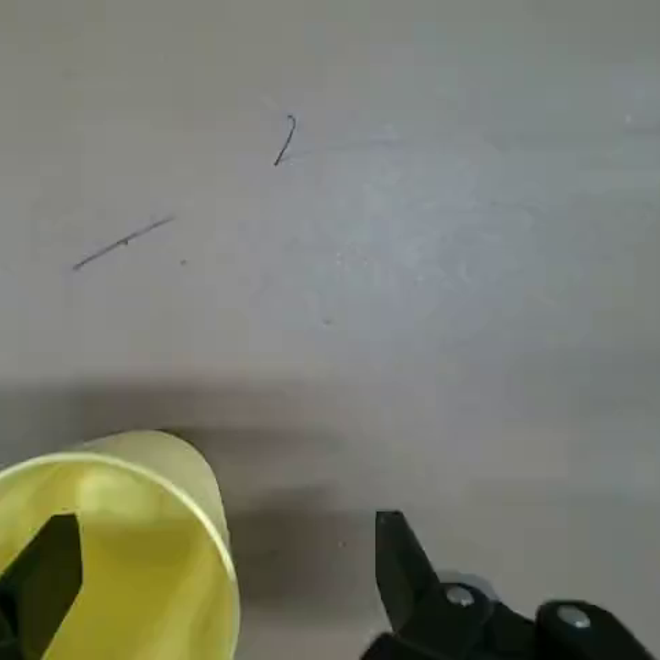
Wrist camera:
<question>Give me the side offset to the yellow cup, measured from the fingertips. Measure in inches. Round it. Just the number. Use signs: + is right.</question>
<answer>-1</answer>
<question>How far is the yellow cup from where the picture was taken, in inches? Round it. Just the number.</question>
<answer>7</answer>
